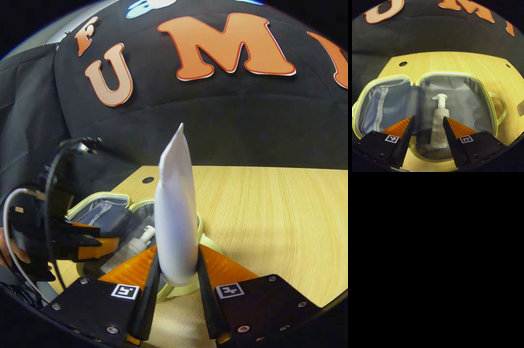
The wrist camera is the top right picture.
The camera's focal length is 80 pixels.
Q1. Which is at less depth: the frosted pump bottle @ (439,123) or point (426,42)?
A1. I'd say the frosted pump bottle @ (439,123).

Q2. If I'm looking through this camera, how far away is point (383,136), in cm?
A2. Looks like 5.2cm.

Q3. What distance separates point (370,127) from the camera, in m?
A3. It's about 0.146m away.

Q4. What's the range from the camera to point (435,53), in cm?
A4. Around 54.1cm.

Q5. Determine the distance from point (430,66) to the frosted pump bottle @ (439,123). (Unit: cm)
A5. It's about 36.1cm.

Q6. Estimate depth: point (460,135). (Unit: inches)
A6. Somewhere near 3.1in.

